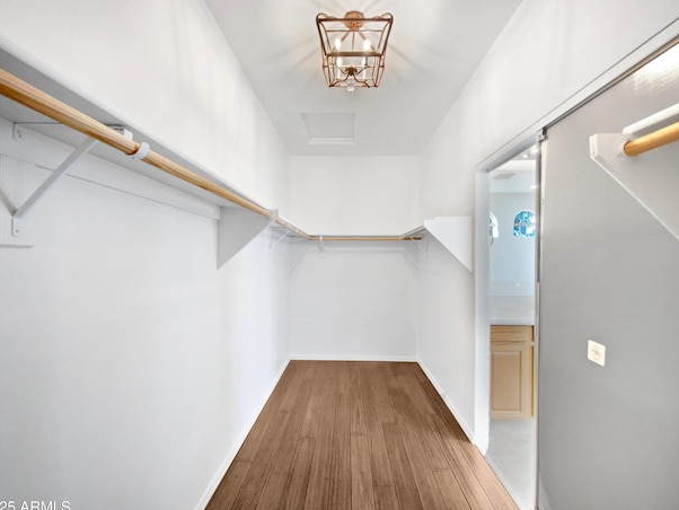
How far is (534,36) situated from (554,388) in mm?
1614

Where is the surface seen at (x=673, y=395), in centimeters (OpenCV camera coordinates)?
(91, 38, 85)

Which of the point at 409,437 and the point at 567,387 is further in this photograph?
the point at 409,437

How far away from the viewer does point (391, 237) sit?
355 cm

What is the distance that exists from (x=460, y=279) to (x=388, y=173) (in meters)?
2.03

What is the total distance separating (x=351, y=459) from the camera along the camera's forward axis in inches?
80.2

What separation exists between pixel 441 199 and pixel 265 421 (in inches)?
98.6

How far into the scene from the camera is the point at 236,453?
2.09 meters

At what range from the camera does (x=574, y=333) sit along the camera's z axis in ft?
4.08

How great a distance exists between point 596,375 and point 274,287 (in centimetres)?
269

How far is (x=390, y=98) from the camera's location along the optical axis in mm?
2554

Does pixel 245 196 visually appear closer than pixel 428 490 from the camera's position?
Yes

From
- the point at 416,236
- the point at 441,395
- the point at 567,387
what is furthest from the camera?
the point at 416,236

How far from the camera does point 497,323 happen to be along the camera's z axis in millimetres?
2524

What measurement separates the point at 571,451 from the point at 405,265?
2.87 metres

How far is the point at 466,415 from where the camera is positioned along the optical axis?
2356 mm

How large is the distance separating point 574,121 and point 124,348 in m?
1.85

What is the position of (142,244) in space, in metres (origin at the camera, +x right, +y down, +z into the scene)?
(-0.72, -0.04, 1.17)

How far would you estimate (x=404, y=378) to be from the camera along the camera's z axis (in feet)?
11.3

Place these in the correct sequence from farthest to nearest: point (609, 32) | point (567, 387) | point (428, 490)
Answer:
point (428, 490) → point (567, 387) → point (609, 32)

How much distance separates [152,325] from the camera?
4.01 ft

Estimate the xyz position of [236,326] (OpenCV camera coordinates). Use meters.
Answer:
(-0.70, 0.49, 2.15)

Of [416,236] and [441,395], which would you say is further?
[416,236]
